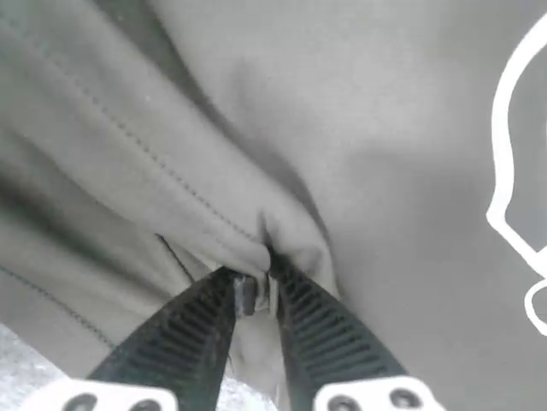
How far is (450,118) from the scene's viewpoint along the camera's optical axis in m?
0.134

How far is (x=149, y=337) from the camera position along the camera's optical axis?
104 mm

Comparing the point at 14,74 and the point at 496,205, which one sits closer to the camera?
the point at 14,74

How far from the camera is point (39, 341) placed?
15.2cm

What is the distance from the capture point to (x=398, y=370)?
0.306 ft

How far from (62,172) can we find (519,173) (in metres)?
0.161

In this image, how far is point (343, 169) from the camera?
0.140 metres

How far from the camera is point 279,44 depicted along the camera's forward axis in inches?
4.93

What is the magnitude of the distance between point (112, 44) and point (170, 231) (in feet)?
0.206

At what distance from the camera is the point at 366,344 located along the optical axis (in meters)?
0.102

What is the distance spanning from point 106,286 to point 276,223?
70 mm

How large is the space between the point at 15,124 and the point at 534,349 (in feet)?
0.712

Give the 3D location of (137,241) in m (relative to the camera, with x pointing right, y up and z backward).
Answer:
(-0.049, -0.015, -0.145)

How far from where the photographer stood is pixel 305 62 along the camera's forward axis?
0.128m

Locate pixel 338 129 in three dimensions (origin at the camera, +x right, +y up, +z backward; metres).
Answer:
(0.024, 0.025, -0.135)

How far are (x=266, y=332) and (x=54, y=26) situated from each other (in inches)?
5.00

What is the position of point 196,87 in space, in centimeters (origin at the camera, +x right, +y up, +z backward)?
(-2.4, 3.8, -12.9)

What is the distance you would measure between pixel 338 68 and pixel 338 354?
8.8 centimetres

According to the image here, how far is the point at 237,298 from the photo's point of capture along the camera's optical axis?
13.6 cm
